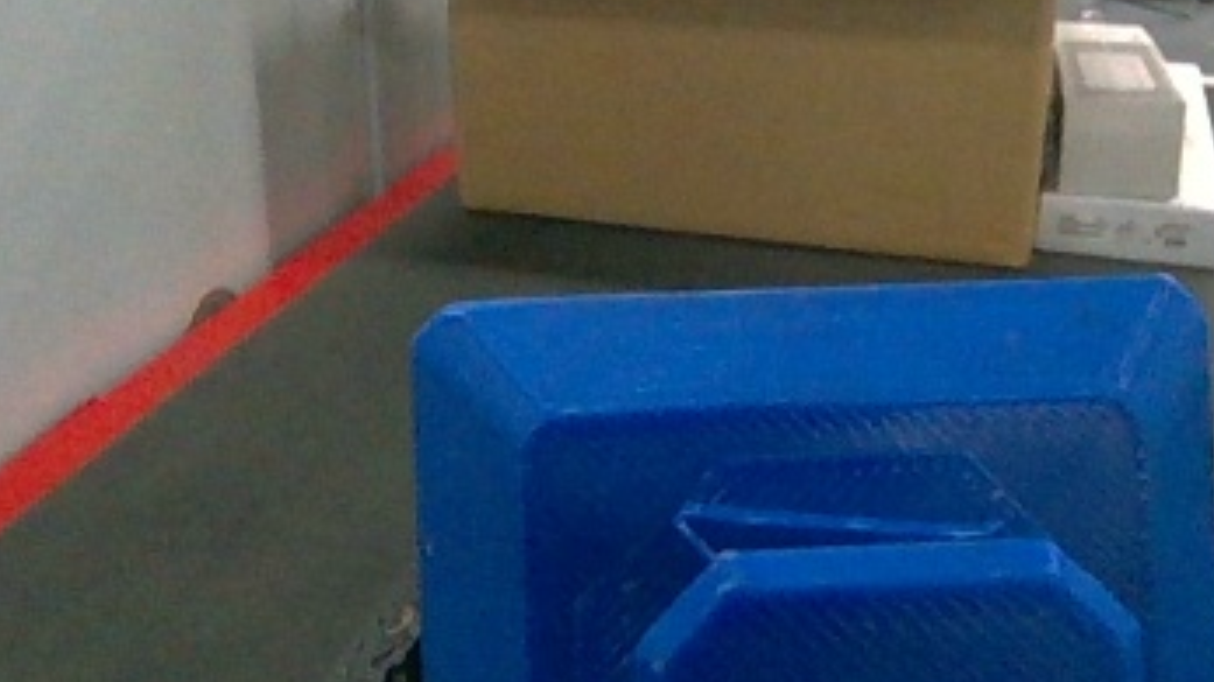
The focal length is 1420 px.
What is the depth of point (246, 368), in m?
0.91
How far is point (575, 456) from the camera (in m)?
0.07
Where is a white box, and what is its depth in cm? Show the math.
Location: (1121, 106)
Edges: (1063, 111), (1182, 114)
Size in the image = √((1182 - 1063)² + (114 - 111)²) = 119 px
True size ≈ 8.8 cm
Depth = focal length · true size / size in the image = 1420 · 8.8 / 119 = 105.0 cm
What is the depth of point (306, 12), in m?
1.10
